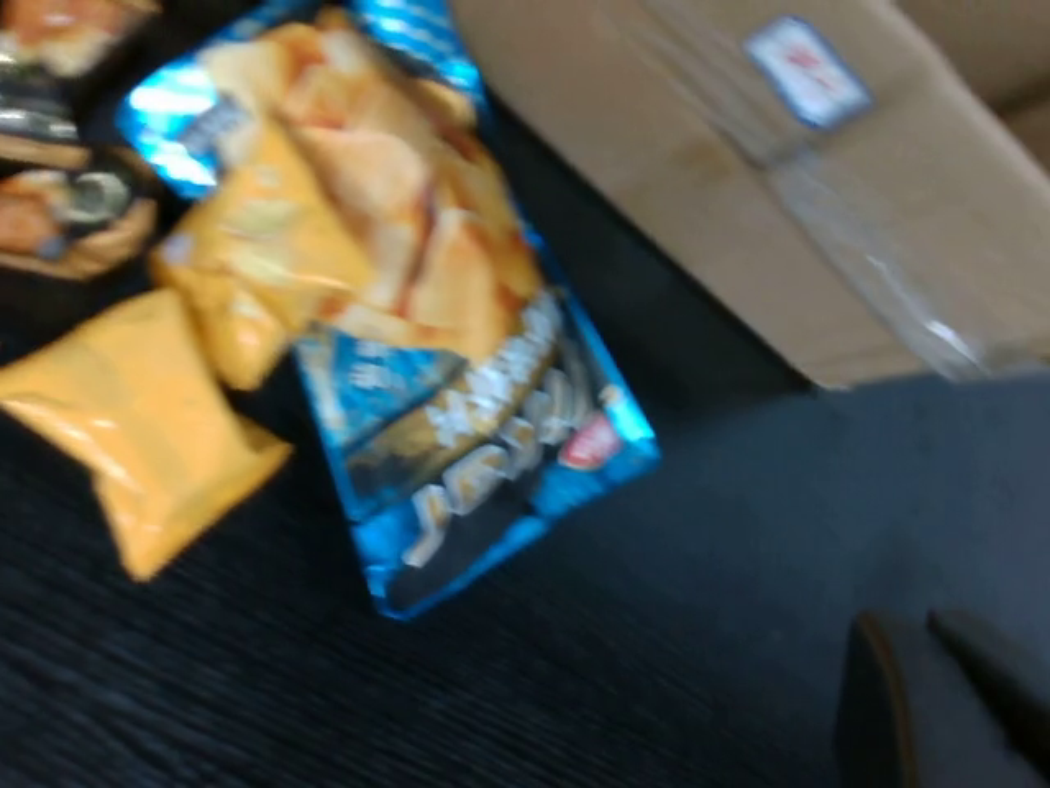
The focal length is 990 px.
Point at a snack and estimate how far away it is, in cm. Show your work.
Pixel: (122, 394)
Edges: (74, 332), (217, 518)
Apparent size = sqrt((217 - 74)^2 + (518 - 332)^2) = 235 px
Actual size ≈ 8.4 cm
Distance = focal length * actual size / apparent size = 990 * 8.4 / 235 = 35.4 cm
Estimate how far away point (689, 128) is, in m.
0.39
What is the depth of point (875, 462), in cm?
52.3
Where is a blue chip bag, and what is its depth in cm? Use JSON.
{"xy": [476, 409], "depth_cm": 38.6}
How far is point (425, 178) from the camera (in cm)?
37.7
